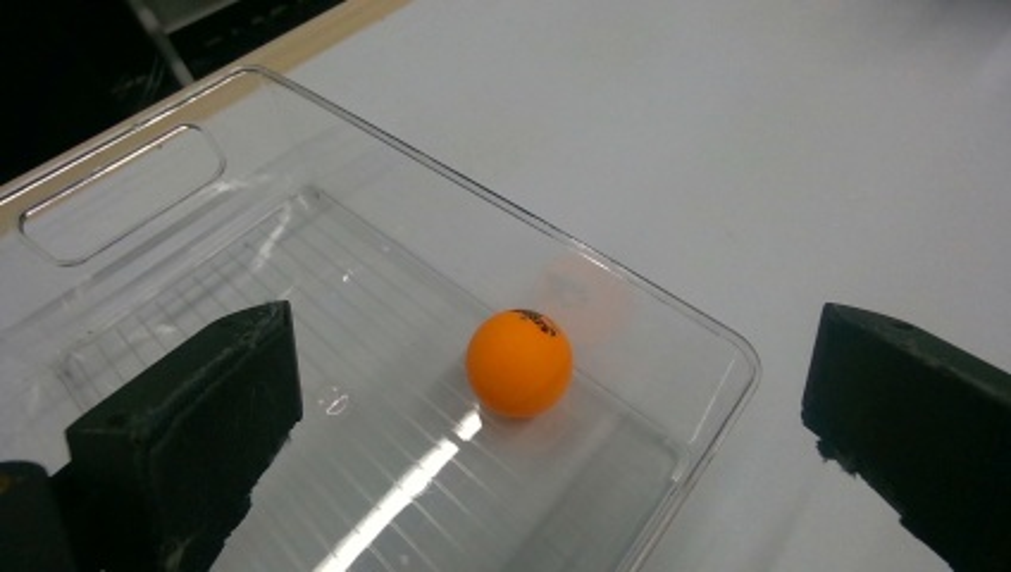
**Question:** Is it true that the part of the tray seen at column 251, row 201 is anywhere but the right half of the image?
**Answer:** yes

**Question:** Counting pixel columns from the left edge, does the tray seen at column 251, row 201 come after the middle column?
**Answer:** no

